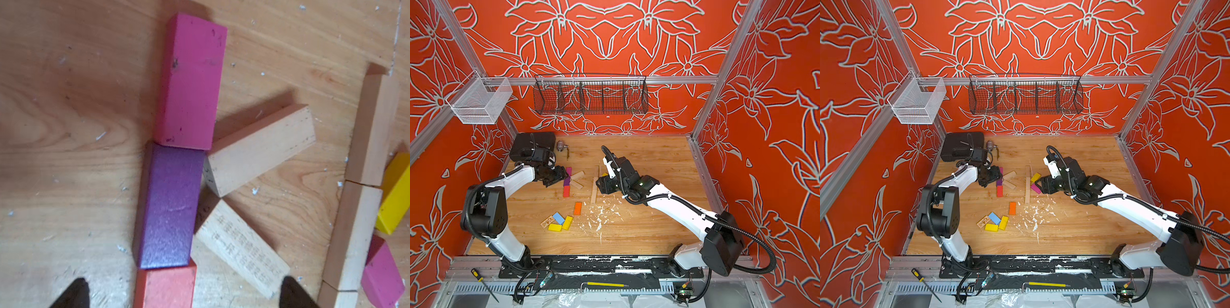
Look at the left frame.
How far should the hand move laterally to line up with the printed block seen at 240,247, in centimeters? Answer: Centering the tool tip on the printed block seen at 240,247 calls for a sideways translation of 3.3 centimeters to the right.
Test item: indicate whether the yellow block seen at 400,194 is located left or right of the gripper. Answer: To grasp the yellow block seen at 400,194, the jaws have to slide right.
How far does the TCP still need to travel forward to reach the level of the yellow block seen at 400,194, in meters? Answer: Along the gripper's pointing direction, the yellow block seen at 400,194 lies ahead of the fingertips by 0.111 meters.
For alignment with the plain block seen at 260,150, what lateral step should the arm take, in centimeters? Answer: The lateral offset of the plain block seen at 260,150 from the gripper fingertips is 4.5 centimeters to the right.
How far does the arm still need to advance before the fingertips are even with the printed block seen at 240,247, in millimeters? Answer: Moving straight along its axis, the tool tip reaches the level of the printed block seen at 240,247 after 51 millimeters.
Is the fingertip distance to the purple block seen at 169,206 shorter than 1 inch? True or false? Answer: false
